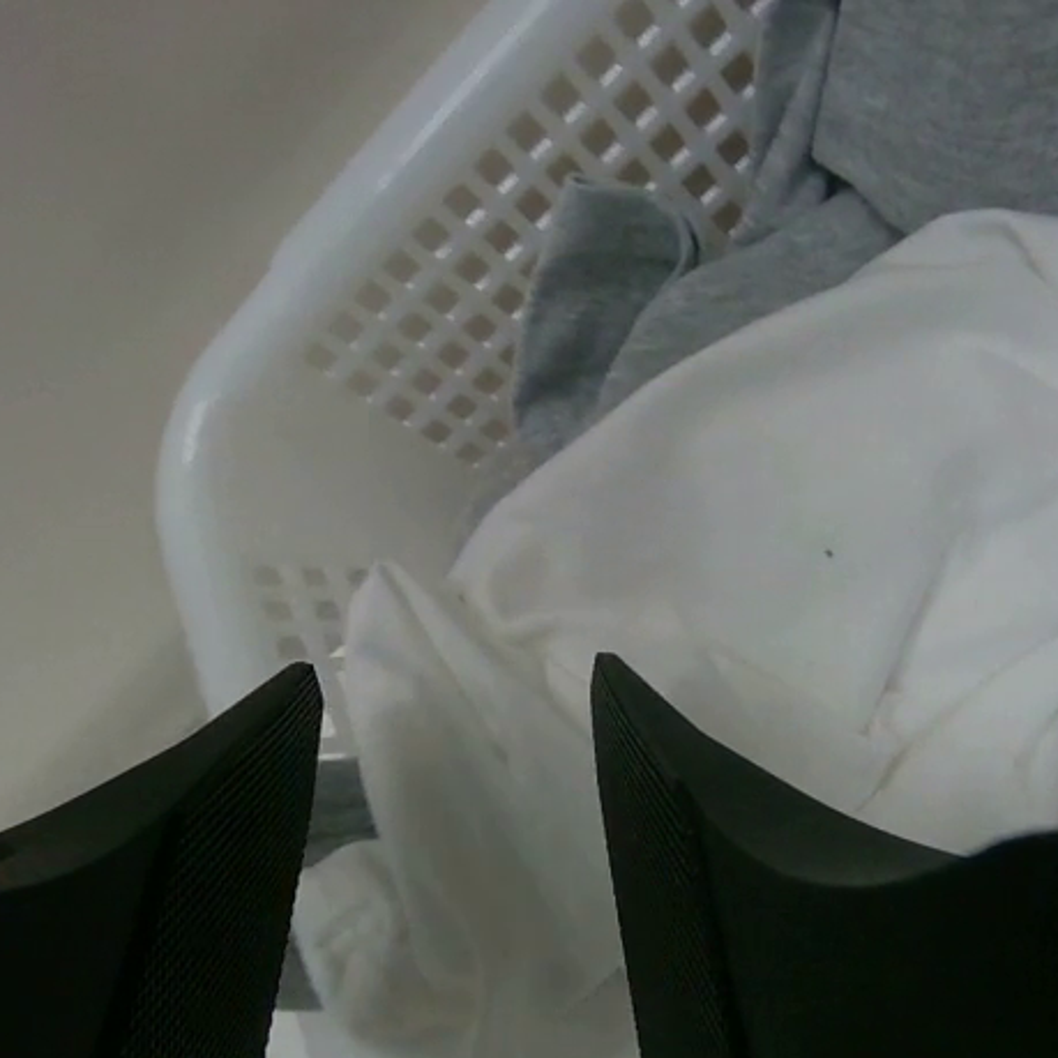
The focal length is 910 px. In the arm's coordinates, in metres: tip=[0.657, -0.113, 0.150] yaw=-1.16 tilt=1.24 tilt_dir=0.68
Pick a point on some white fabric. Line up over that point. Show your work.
White fabric: at (897, 535)
Spot straight below the gripper: (515, 689)
Gap right in the picture ≈ 0.057 m
Gap up in the picture ≈ 0.028 m
Picture right, in the arm's axes = (cos(yaw), sin(yaw)) = (cos(-1.16), sin(-1.16)) = (0.399, -0.917)
Picture up, in the arm's axes = (-sin(yaw), cos(yaw)) = (0.917, 0.399)
Move = gap right × picture right + gap up × picture up = 0.057 × (0.399, -0.917) + 0.028 × (0.917, 0.399) = (0.048, -0.041) m
Goal = tip + move = (0.657, -0.113) + (0.048, -0.041) = (0.705, -0.154) m
Distance to move = √(0.048² + (-0.041)²) = 0.063 m
Lined up before moving (within 0.02 m)? 0.063 ≥ 0.02, so no
